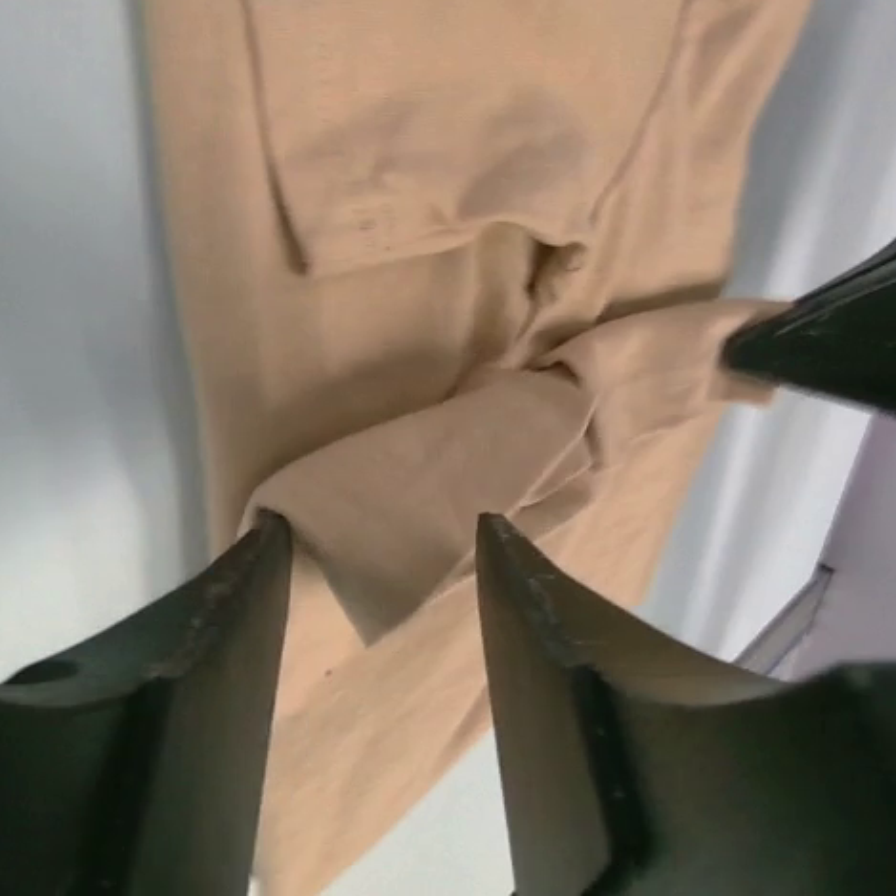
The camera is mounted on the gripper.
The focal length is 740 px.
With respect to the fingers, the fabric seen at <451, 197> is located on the right.
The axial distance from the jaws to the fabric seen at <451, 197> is 7.6 cm.
